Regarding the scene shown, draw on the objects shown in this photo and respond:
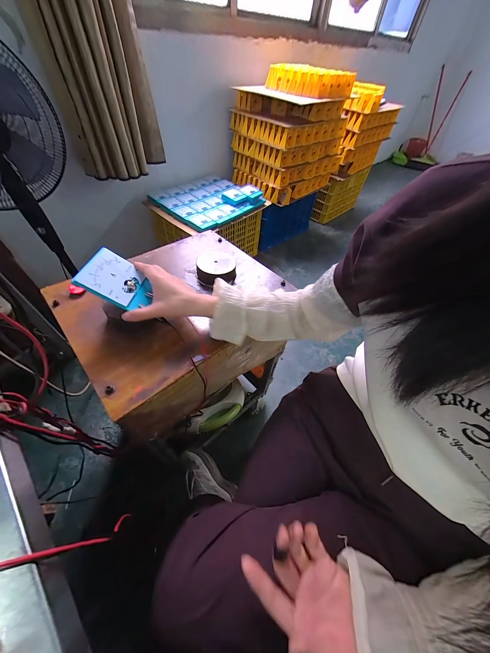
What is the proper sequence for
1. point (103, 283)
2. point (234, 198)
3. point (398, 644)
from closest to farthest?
1. point (398, 644)
2. point (103, 283)
3. point (234, 198)

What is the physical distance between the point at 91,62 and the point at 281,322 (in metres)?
1.08

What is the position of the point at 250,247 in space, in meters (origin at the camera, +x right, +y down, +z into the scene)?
(0.041, -0.543, 1.573)

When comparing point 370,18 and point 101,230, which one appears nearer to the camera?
point 101,230

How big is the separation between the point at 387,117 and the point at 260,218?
1.20 metres

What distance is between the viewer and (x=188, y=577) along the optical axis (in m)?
0.28

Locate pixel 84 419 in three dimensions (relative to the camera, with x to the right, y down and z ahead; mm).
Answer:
(-637, 369, 904)

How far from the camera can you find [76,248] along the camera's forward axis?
129.3cm

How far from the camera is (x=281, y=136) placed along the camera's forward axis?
1.15m

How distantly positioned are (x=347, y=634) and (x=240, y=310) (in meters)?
0.39

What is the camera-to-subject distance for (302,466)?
1.273 ft

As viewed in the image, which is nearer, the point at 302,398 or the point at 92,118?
the point at 302,398

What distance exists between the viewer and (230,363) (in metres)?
0.51

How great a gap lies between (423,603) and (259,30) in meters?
1.96

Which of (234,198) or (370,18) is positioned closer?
(234,198)

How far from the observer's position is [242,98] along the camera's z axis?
1.18 meters

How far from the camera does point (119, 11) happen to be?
0.73 meters

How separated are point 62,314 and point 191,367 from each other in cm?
28.5

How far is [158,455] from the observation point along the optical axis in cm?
70.3

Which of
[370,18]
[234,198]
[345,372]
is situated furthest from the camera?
[370,18]

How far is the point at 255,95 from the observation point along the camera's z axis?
1.18 meters

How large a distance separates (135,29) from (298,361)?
142.8 centimetres

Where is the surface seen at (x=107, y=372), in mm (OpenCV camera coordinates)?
(-230, 77, 381)
